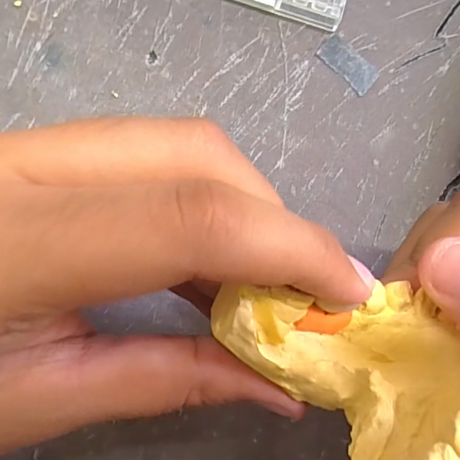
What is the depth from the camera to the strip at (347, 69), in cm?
16.1
